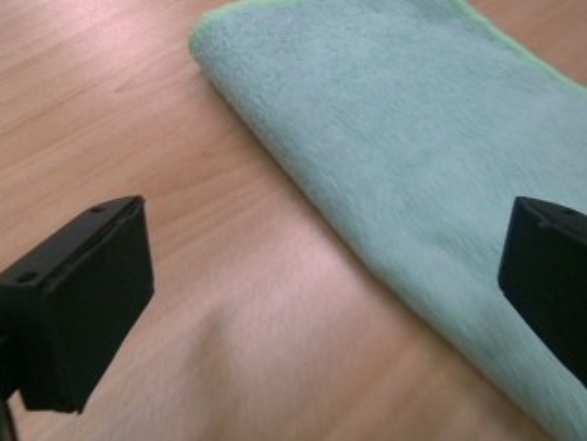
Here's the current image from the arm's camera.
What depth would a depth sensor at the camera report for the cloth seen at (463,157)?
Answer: 5.9 inches.
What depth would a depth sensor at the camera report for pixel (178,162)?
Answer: 6.4 inches.
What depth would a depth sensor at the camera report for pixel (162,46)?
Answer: 7.6 inches.
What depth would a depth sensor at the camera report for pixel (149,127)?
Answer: 6.7 inches.
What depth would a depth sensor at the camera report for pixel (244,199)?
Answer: 6.0 inches.
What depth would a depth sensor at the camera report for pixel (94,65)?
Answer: 7.4 inches.
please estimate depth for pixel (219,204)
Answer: 6.0 inches.
